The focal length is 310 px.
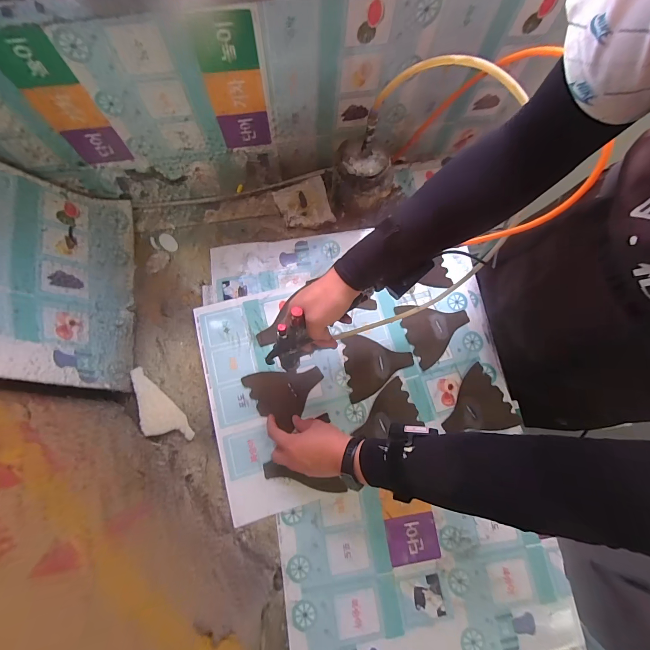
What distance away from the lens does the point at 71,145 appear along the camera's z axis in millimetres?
521

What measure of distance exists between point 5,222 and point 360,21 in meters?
0.592

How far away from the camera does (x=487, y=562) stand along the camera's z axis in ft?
1.730

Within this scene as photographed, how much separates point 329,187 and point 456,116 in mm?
271

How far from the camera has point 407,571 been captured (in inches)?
20.17

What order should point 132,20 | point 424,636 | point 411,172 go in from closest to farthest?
1. point 132,20
2. point 424,636
3. point 411,172

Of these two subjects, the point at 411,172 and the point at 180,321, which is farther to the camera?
the point at 411,172

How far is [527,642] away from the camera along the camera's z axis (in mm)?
504

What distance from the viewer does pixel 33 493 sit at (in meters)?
0.318

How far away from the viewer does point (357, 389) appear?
0.569 m

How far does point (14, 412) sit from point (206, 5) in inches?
21.34

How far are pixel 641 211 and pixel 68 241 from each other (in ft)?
2.533

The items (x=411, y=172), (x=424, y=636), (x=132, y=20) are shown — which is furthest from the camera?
(x=411, y=172)

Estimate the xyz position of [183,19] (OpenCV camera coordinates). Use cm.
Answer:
(-17.4, -37.6, 38.5)

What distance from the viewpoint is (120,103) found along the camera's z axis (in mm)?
470

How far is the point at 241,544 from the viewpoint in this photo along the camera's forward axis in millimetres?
486

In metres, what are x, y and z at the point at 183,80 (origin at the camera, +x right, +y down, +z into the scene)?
(-0.204, -0.352, 0.451)

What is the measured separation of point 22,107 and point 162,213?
23.1cm

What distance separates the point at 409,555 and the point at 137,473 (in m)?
0.450

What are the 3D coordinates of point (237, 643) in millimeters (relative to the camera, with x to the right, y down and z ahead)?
(-99, 359, 354)

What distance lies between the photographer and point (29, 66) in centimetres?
40.6

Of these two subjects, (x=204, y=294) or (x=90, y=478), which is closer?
(x=90, y=478)

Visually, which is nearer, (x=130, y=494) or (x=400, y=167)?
(x=130, y=494)
